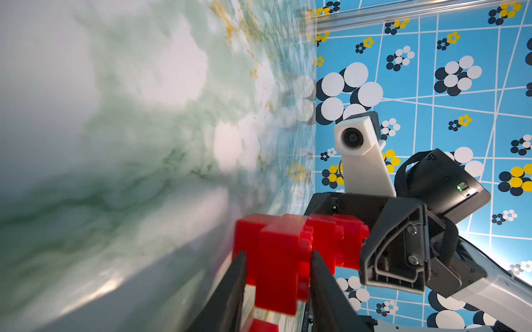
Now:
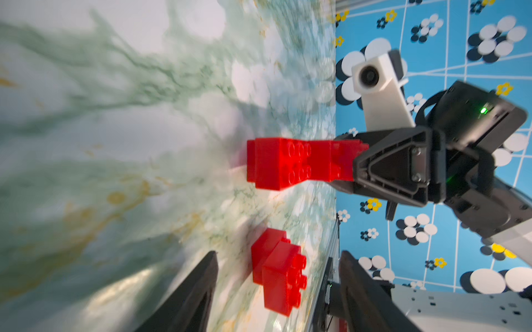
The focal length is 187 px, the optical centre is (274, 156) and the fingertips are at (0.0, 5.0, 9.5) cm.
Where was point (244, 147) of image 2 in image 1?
[231, 233]
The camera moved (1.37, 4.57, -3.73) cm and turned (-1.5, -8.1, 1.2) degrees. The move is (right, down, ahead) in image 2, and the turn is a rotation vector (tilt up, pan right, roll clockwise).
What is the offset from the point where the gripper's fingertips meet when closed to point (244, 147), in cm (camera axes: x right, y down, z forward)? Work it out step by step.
In image 1: (231, 233)
Lens distortion: small
Corrected for the turn = (231, 233) rotated by (1.5, 8.1, -1.2) degrees = (260, 226)
Disparity in y = 226 - 147 = 79 px
Pixels from centre = 226 - 156 = 70 px
Depth = (focal length · move down - pixels from centre · move ahead) / disparity = (187 · 4.57 - 70 · (-3.73)) / 79 = (854.59 - (-261.1)) / 79 = 1115.69 / 79 = 14.1 cm
Right of the camera = (x - centre x) · depth / focal length = (244 - 274) · 14.1 / 187 = -2.3 cm
Down from the camera = (y - centre y) · depth / focal length = (147 - 156) · 14.1 / 187 = -0.7 cm
Offset = (right, down, depth) - fingertips = (-2.3, -0.7, 14.1) - (0.0, 5.0, 9.5) = (-2.3, -5.7, 4.6) cm
If I closed now, would that point be between the fingertips? no
